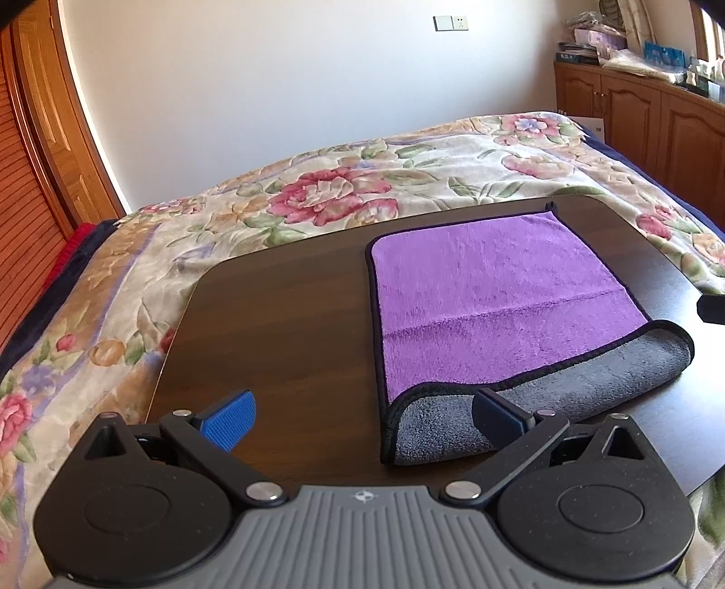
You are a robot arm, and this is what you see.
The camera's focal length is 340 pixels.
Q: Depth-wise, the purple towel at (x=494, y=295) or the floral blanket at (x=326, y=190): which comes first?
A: purple towel
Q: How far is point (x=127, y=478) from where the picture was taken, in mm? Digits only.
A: 54
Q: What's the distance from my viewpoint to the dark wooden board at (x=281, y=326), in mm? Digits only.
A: 357
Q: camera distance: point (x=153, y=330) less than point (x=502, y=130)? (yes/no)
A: Yes.
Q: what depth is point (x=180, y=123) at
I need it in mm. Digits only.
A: 1294
